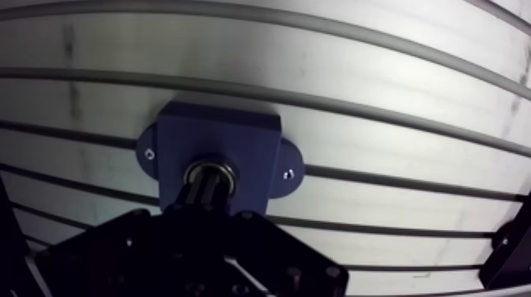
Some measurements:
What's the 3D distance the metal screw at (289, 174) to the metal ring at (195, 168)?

Roughly 6.5 cm.

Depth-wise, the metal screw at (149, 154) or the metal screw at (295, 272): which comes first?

Looks like the metal screw at (295, 272).

